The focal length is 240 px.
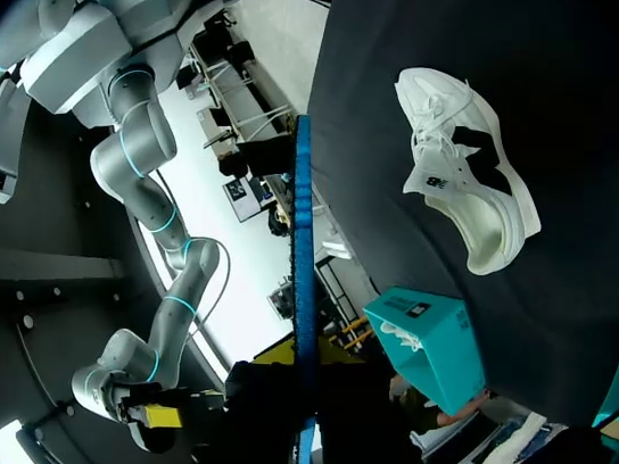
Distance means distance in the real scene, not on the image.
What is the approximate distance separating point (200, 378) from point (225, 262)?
172.4 centimetres

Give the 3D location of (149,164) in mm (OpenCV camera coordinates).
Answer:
(-306, -136, 376)

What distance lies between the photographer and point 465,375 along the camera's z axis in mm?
419

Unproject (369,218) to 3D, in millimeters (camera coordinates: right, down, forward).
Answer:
(184, -41, 728)

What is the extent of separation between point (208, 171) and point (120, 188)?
3240 millimetres

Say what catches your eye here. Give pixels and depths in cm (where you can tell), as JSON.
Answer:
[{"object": "insole", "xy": [305, 264]}, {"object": "shoe", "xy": [464, 177], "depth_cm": 21.5}]

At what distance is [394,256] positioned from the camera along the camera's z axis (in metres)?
0.687

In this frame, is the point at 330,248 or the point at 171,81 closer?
the point at 171,81

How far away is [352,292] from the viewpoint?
3.313 m

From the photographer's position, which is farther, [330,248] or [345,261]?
[345,261]

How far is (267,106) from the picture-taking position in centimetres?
357.7

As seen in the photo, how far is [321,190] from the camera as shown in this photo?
39.98 inches

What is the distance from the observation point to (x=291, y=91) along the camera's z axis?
2.507 m

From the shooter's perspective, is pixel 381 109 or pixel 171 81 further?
pixel 171 81

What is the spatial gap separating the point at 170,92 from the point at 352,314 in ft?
16.295

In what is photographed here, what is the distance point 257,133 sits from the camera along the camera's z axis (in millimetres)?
3184

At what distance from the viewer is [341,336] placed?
8.700 feet

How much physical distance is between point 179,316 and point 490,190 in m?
0.644
